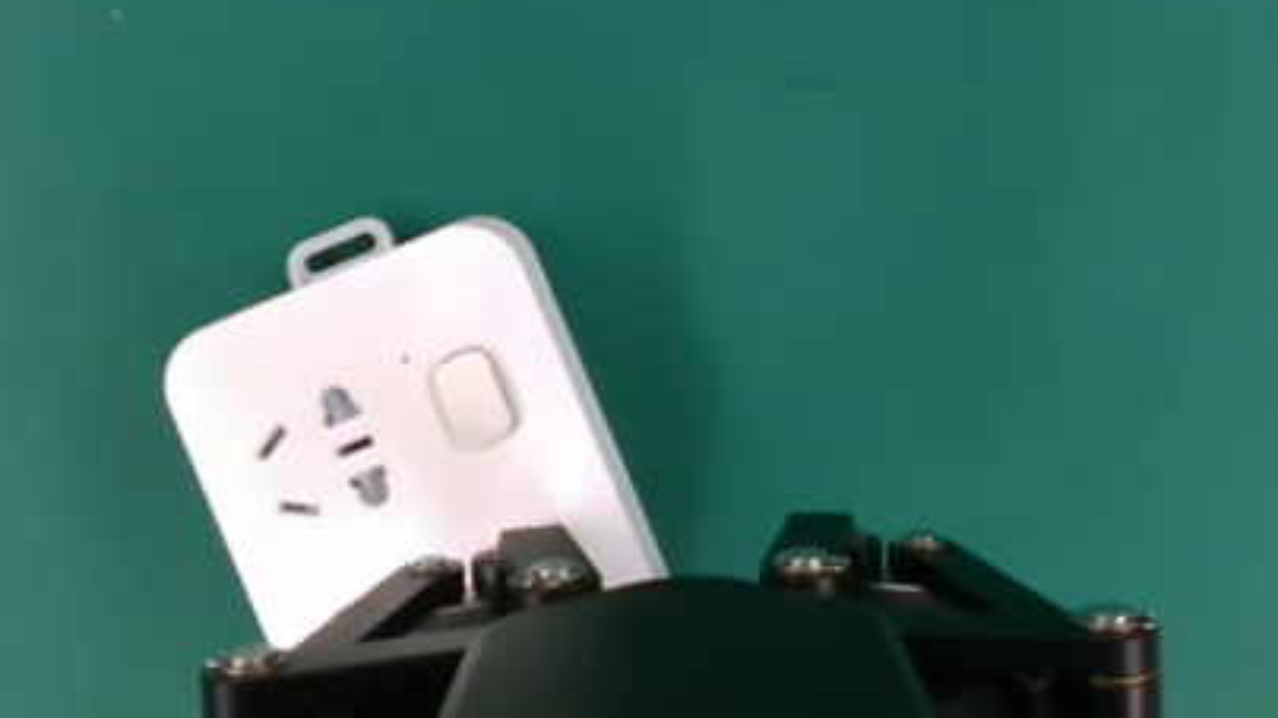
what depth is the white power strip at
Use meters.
I'd say 0.277 m.
